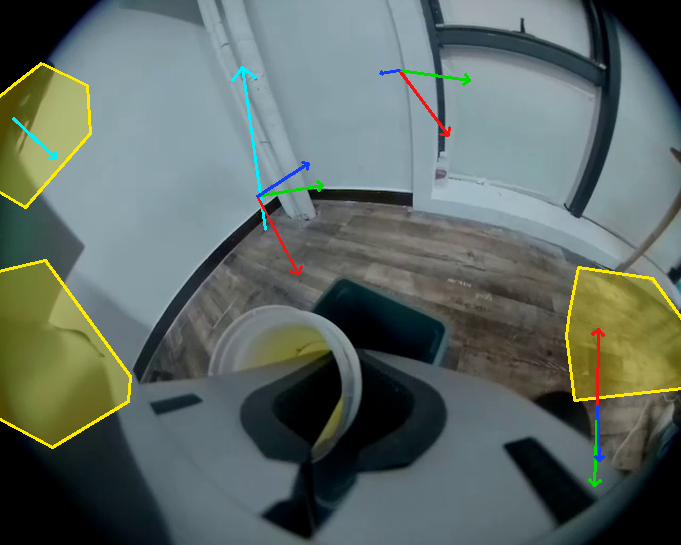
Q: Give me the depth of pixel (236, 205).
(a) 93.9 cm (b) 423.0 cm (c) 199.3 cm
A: a
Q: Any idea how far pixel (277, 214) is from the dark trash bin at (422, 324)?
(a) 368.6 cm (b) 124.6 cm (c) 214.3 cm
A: b
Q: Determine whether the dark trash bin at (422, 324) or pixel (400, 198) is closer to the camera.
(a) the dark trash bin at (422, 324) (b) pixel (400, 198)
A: a
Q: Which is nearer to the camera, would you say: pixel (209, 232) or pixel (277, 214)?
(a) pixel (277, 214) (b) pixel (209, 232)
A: b
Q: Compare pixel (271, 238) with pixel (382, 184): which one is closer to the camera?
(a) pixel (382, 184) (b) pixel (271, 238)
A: a
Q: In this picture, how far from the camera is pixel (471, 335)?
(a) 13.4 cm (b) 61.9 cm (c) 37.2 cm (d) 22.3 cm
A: c
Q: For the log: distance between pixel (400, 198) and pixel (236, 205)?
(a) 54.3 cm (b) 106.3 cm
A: b
